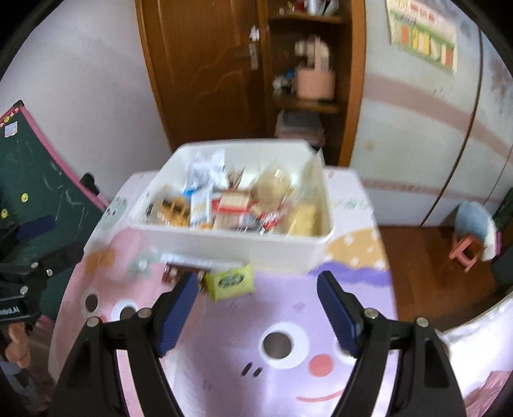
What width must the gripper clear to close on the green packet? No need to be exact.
4 centimetres.

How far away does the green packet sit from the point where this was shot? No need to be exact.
27 centimetres.

